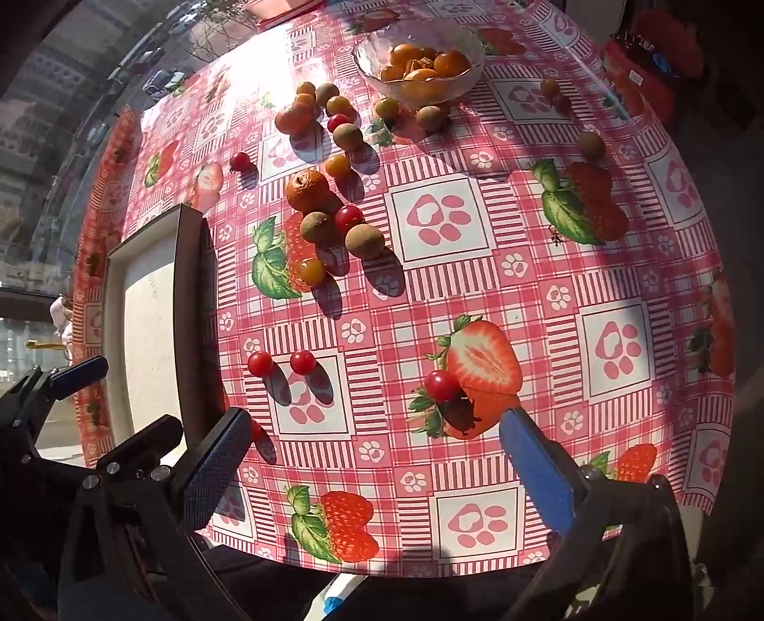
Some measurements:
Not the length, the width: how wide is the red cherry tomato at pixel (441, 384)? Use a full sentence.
To fit around the red cherry tomato at pixel (441, 384), the fingers should spread 2.2 cm.

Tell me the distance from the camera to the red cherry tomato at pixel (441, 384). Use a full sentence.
Judging by eye, the red cherry tomato at pixel (441, 384) is 18.6 cm from the camera.

